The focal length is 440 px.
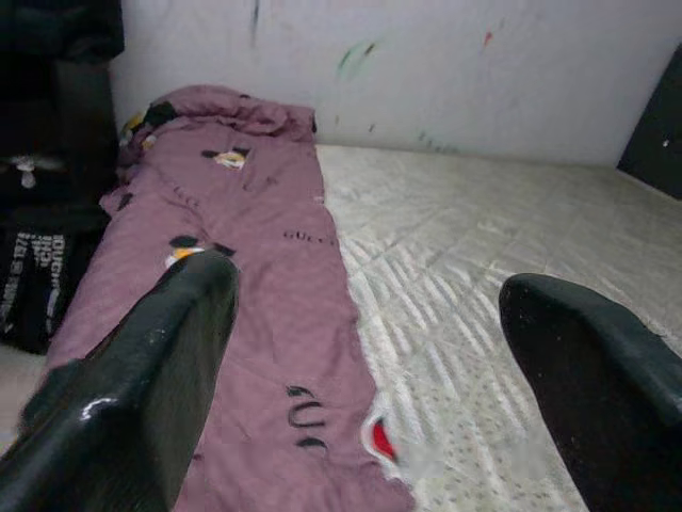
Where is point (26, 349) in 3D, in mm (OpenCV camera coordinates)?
(-743, 224, 1022)

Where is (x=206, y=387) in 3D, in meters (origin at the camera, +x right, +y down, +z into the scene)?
(-0.027, 0.026, 0.086)

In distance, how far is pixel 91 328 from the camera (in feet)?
1.92

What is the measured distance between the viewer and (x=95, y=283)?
67.4 cm

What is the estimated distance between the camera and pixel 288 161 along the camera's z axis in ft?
3.75

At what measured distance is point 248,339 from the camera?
1.955 feet

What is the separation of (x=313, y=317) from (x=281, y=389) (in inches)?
5.85

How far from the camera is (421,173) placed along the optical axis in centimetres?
132.7

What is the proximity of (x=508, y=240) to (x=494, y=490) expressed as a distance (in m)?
0.65

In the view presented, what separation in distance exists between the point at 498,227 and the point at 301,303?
615 mm

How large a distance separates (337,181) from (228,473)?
0.88 metres

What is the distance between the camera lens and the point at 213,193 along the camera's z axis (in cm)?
94.7

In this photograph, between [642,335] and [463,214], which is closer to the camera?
[642,335]

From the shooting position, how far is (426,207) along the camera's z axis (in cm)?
111.0

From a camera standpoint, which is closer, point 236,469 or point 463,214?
point 236,469

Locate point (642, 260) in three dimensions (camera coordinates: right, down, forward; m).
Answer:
(0.724, 0.016, 1.036)

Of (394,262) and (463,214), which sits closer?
(394,262)

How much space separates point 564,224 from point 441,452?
2.831 ft

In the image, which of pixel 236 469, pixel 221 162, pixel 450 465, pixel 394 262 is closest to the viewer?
pixel 236 469

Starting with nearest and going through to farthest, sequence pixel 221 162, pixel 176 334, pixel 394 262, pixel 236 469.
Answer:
pixel 176 334
pixel 236 469
pixel 394 262
pixel 221 162

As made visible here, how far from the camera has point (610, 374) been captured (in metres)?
0.07

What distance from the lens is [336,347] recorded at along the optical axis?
1.966 feet

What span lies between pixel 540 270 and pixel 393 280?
342 mm
